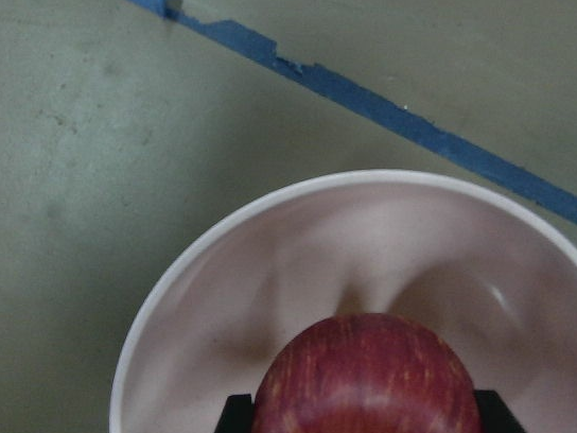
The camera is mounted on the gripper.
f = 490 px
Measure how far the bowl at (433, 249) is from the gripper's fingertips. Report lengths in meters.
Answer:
The gap between the jaw tips and the bowl at (433, 249) is about 0.07 meters.
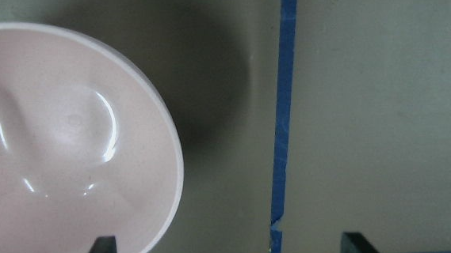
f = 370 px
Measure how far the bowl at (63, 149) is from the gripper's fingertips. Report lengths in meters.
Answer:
The gap between the jaw tips and the bowl at (63, 149) is about 0.15 meters.
